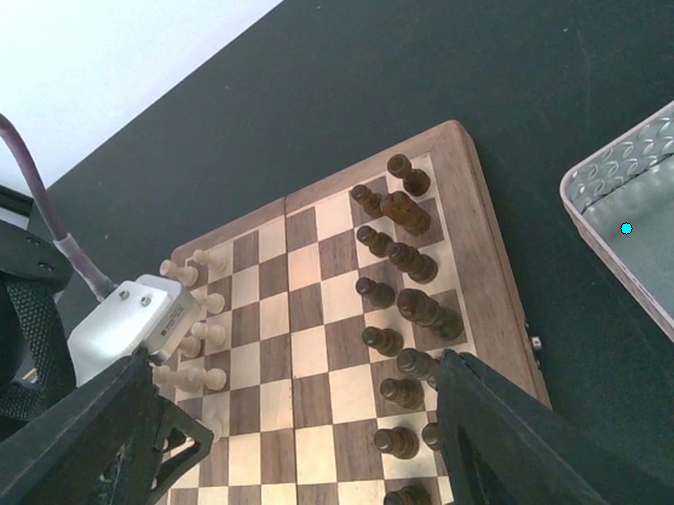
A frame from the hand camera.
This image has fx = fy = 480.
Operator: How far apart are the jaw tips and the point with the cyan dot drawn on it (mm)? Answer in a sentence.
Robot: The point with the cyan dot drawn on it sits 226 mm from the gripper's fingertips.
